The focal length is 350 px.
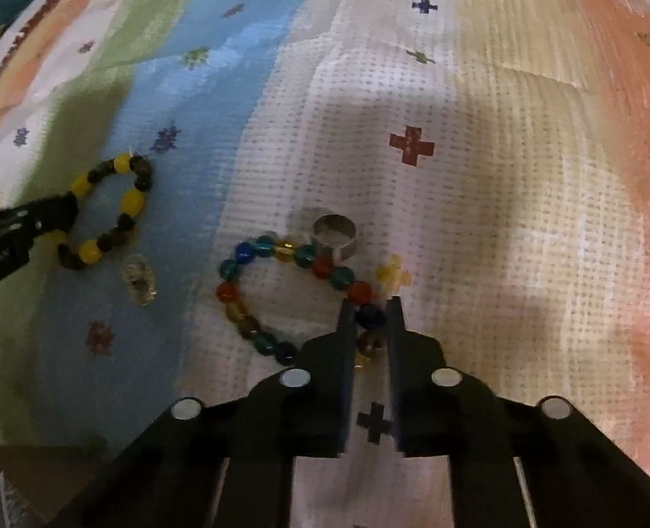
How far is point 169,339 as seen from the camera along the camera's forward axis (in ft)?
0.487

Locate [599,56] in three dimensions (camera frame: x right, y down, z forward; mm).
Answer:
(164, -124, 138)

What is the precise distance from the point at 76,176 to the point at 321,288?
18.5cm

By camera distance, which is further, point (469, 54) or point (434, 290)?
point (469, 54)

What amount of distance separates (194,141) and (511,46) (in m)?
0.184

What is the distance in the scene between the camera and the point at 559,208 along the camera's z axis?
12.3 cm

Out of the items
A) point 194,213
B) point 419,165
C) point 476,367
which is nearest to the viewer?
point 476,367

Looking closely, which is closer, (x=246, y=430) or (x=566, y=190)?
(x=246, y=430)

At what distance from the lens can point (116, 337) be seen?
15.4 centimetres

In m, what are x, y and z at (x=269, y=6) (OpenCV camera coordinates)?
(-0.045, -0.172, 0.192)

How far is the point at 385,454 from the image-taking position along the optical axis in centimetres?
11.6

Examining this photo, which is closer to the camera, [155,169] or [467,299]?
[467,299]

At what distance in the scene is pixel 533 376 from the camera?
0.113m

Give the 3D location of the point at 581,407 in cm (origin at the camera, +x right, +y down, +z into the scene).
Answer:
(9.9, 6.2, 10.5)

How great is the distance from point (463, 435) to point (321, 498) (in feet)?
0.288

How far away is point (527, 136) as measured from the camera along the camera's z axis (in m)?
0.133

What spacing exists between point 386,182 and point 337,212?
2.4 centimetres

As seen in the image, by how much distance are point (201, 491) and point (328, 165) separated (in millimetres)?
130

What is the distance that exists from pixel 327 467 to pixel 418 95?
167 mm

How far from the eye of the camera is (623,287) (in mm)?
112

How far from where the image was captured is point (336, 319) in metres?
0.133

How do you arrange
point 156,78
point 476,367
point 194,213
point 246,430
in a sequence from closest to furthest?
point 246,430 → point 476,367 → point 194,213 → point 156,78

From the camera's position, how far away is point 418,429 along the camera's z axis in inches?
2.67
